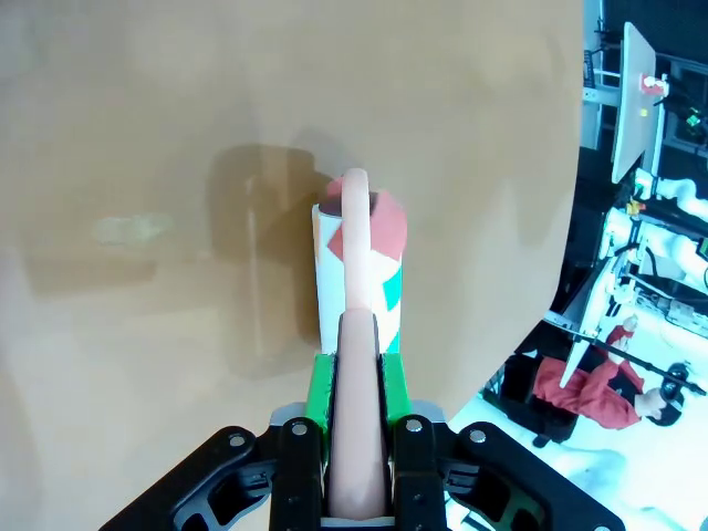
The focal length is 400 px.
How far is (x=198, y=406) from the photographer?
193 mm

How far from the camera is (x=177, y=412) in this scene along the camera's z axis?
0.604 feet

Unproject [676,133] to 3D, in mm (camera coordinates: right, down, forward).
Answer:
(3009, -1289, 2703)

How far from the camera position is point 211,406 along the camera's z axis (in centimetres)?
20.0

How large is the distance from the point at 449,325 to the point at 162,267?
0.281 m

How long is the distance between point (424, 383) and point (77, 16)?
381 millimetres

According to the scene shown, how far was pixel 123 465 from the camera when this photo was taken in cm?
16.8

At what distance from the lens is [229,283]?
188 millimetres

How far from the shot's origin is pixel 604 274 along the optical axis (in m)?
1.476

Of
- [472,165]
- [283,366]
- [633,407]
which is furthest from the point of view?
[633,407]

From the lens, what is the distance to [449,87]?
259 millimetres

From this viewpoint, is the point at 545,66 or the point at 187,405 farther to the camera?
the point at 545,66

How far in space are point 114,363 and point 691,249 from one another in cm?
180.0

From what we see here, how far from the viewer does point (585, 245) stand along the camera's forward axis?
139.9 cm

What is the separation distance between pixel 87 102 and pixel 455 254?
0.292 m

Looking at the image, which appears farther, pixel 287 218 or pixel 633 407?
pixel 633 407

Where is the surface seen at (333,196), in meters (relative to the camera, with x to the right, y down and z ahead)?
(-0.010, -0.036, 0.189)

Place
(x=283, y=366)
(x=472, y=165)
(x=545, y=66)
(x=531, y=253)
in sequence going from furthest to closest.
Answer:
1. (x=531, y=253)
2. (x=545, y=66)
3. (x=472, y=165)
4. (x=283, y=366)

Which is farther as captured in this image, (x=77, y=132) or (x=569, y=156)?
(x=569, y=156)

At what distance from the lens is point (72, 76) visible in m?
0.106

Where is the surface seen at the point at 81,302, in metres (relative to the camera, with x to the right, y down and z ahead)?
(-0.110, 0.012, 0.136)

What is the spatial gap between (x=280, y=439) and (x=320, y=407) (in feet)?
0.062

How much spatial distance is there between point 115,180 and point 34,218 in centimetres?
3.6
